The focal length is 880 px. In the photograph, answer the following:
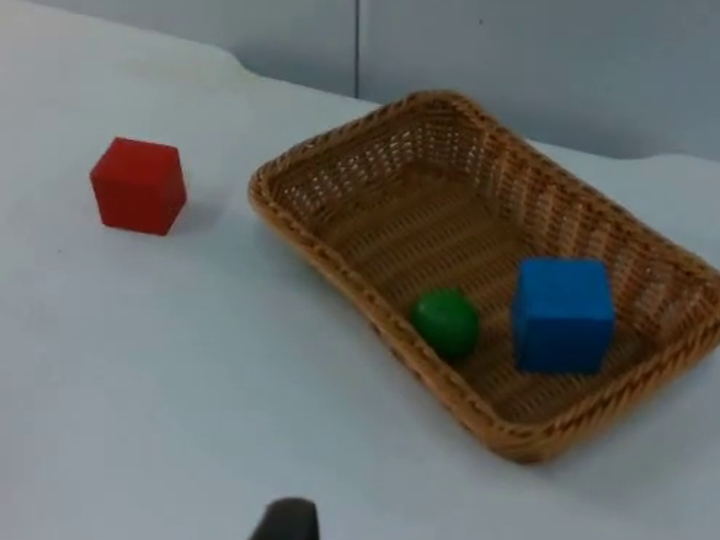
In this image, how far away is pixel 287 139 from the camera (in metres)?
0.749

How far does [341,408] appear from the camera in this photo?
54.0 cm

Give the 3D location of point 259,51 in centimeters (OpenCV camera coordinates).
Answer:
(-9.4, -20.5, 85.0)

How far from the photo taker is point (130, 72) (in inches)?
32.42

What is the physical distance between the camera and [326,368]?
0.563 metres

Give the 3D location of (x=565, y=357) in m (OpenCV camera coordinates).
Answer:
(0.123, 0.053, 0.531)

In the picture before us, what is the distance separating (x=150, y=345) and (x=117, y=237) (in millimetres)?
114

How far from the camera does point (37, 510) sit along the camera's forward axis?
1.601 feet

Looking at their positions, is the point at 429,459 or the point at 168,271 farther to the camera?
the point at 168,271

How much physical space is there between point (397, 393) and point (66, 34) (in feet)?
1.763

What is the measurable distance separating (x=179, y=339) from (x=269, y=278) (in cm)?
8.0

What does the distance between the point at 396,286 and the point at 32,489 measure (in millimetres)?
259

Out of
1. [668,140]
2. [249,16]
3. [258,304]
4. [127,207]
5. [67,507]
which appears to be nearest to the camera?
[67,507]

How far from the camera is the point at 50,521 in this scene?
1.584 ft

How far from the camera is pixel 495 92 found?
779 mm

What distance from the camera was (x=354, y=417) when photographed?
0.535m

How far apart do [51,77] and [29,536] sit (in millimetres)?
473

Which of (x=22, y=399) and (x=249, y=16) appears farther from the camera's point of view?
(x=249, y=16)

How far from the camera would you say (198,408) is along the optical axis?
1.772 ft

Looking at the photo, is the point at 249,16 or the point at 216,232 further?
the point at 249,16

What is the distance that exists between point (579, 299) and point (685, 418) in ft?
0.338

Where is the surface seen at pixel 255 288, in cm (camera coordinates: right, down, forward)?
(-7.3, 1.3, 61.6)

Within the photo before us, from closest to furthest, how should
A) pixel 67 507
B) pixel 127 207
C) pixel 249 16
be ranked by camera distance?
1. pixel 67 507
2. pixel 127 207
3. pixel 249 16
